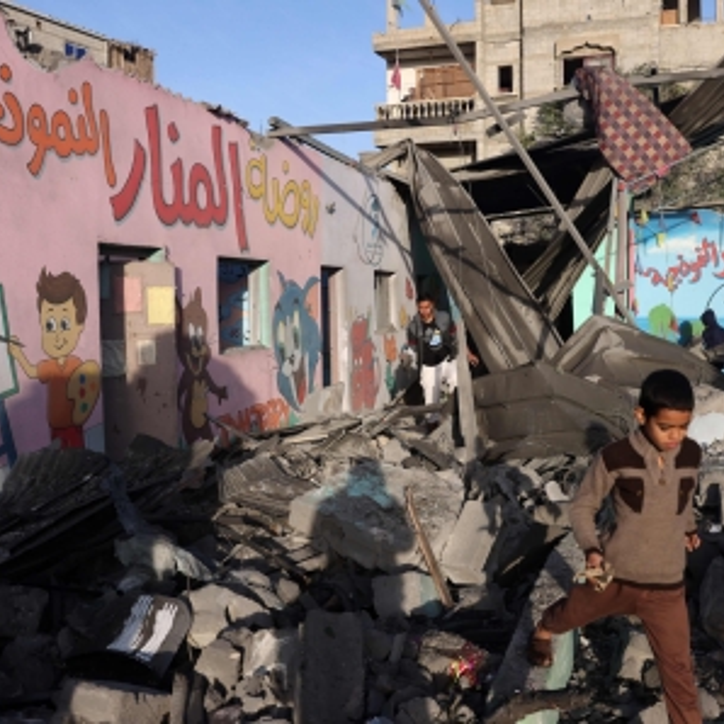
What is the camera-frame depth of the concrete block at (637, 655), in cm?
455.9
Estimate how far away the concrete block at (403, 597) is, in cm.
512.5
